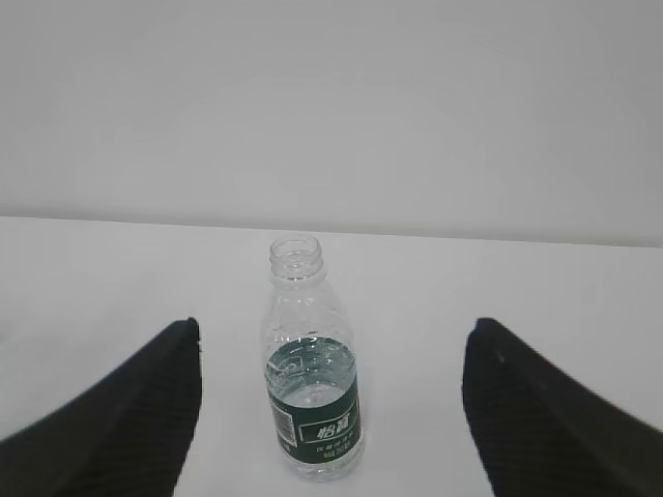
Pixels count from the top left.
Q: How wide is the bottle where the fingers would close on it? Answer in centimeters. Roughly is fine.
A: about 5 centimetres
Q: At what distance from the camera does the bottle appear? Answer in centimeters. Roughly is fine.
A: about 30 centimetres
